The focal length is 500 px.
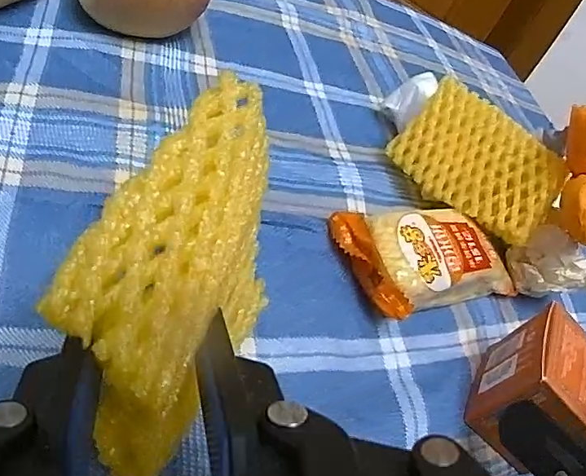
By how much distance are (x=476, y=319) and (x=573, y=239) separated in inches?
2.33

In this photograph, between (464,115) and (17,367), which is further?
(464,115)

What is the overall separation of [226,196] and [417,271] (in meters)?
0.095

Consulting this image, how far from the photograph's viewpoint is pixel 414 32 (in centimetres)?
39.6

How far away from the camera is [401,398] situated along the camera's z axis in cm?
18.1

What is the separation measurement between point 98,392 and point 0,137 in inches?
4.66

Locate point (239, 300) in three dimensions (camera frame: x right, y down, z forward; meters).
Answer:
(-0.015, 0.017, 0.138)

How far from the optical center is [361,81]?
30.0cm

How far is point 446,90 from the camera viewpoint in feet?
0.777

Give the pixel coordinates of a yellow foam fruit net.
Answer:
(161, 248)

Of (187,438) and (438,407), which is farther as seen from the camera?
(438,407)

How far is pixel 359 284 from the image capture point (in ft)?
0.662

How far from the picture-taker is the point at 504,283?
233 mm

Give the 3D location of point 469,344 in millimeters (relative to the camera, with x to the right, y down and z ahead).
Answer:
(82, 48, 214)

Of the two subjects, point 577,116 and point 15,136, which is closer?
point 15,136

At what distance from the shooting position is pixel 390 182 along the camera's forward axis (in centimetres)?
25.0

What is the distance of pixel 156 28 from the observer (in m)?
0.216

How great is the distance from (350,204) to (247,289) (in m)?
0.097
